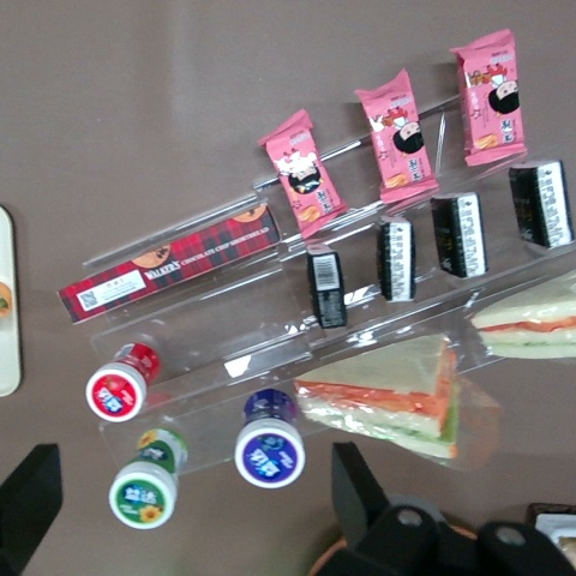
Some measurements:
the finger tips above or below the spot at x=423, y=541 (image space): above
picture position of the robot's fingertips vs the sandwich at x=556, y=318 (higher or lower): lower
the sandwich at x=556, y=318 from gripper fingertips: 33.0 cm
